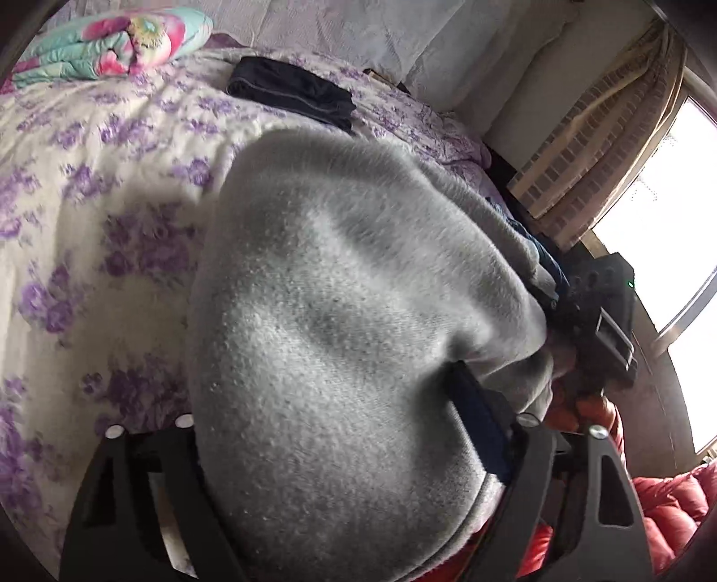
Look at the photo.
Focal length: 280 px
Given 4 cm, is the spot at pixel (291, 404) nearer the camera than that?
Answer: No.
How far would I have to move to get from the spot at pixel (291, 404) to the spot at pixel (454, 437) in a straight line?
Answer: 6.5 cm.
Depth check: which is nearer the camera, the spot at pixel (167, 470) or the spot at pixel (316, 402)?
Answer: The spot at pixel (167, 470).
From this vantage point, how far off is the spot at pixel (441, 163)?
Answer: 71.8 cm.
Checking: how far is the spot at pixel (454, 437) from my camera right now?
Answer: 9.3 cm.
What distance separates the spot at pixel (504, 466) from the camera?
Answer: 6.3 cm.
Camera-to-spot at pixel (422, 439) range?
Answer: 9.0 cm.
